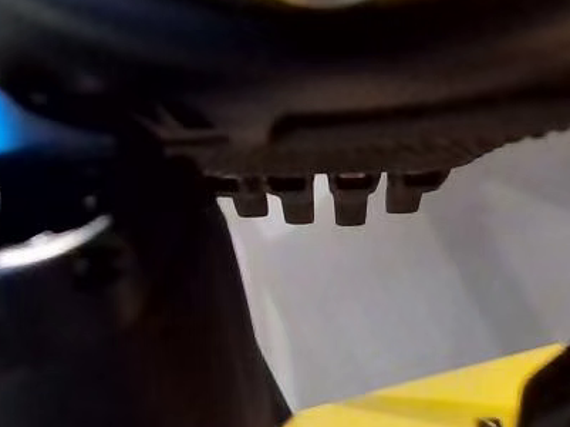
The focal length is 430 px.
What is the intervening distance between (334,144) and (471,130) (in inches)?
0.76

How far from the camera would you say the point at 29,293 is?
4.8cm

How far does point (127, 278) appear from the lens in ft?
0.17

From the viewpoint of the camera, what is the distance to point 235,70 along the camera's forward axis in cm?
5.2

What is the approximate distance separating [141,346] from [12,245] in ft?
0.07

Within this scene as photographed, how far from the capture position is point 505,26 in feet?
0.16

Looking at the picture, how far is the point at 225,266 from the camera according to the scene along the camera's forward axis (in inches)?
2.75

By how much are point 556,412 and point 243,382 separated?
243 millimetres

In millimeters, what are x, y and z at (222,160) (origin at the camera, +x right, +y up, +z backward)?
(-9, 8, -65)

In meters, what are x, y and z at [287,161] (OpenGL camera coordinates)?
(0.000, 0.008, -0.070)

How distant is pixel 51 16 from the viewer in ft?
0.16

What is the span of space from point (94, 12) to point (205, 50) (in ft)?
0.04

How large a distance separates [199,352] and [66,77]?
0.04 meters

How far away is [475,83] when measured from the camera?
0.05 m

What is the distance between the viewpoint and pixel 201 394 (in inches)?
2.48

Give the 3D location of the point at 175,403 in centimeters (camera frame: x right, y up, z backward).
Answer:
(-1.5, -2.7, -5.9)

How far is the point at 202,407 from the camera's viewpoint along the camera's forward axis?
0.06 meters
